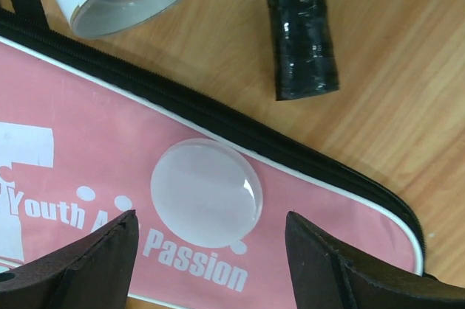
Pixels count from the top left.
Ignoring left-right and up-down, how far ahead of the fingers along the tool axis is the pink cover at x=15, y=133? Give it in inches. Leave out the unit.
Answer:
2.4
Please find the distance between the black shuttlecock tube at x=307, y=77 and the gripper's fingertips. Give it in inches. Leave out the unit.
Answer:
3.0
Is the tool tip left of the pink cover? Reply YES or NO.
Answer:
NO.
